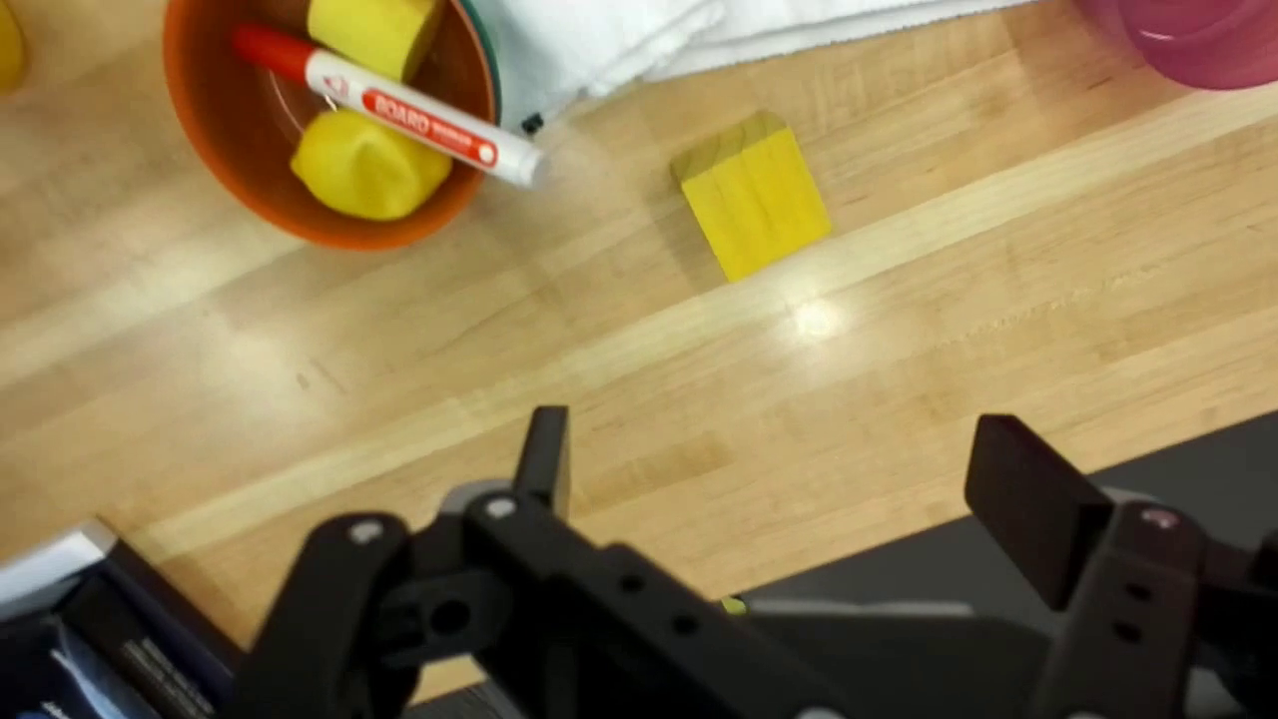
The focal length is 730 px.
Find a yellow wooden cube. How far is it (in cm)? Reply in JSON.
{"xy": [759, 205], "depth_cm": 31.3}
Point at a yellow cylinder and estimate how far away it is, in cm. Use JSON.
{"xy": [373, 31], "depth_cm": 26.7}
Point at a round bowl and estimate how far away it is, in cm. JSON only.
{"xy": [205, 131], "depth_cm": 28.4}
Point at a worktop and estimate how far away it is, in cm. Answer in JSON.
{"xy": [619, 379], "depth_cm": 40.2}
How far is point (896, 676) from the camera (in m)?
0.084
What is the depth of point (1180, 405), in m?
0.430
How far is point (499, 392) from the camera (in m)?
0.402
